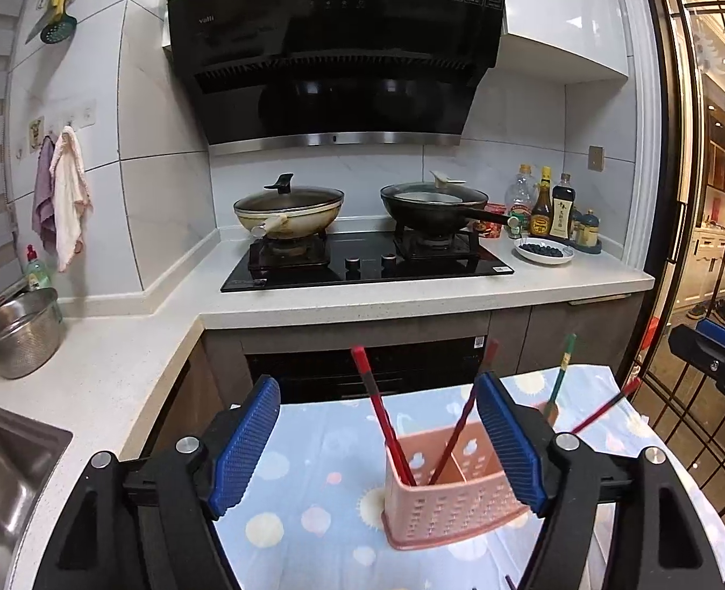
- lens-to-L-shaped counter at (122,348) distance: 0.528m.
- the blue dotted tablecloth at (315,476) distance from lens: 0.377m.
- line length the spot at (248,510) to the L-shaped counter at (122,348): 0.425m.
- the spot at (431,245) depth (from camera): 0.951m.
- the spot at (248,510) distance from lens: 0.324m.
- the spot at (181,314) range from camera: 0.657m.
